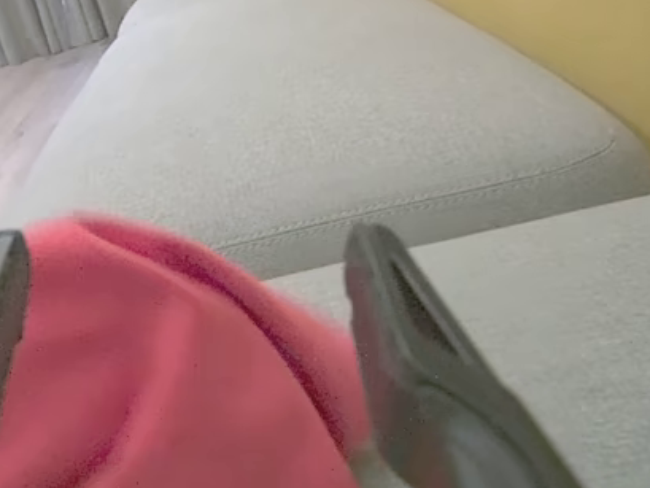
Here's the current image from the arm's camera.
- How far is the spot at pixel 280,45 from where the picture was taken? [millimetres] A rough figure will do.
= 963
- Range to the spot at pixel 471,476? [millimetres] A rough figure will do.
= 77
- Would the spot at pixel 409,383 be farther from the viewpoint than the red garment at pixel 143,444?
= No
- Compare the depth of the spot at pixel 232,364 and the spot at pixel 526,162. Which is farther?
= spot at pixel 526,162
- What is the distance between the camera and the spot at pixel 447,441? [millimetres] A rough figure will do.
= 80
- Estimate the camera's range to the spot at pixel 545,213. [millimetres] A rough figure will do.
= 588
